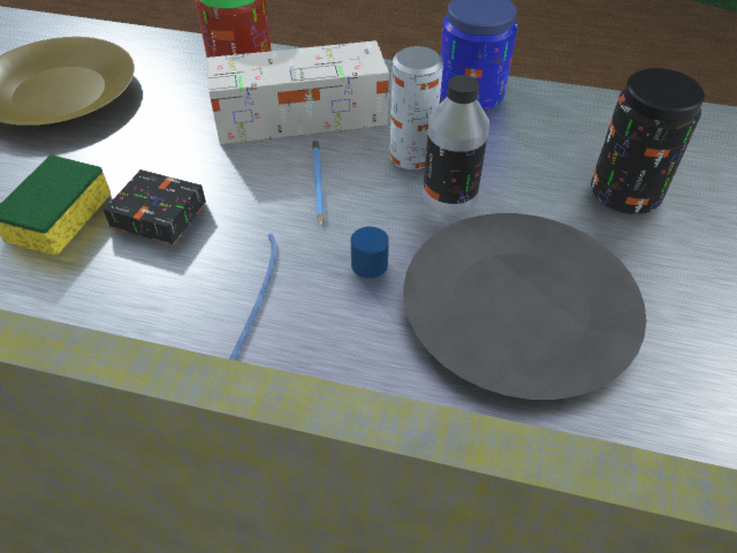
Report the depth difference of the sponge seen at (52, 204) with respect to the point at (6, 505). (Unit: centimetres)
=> By about 32.9 cm.
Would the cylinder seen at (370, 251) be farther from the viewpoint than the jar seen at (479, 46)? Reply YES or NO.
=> NO
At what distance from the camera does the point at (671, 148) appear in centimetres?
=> It's 66.8 cm away.
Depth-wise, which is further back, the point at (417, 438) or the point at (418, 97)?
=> the point at (418, 97)
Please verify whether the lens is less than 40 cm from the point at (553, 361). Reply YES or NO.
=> NO
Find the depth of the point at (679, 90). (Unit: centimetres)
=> Estimated at 65.8 cm.
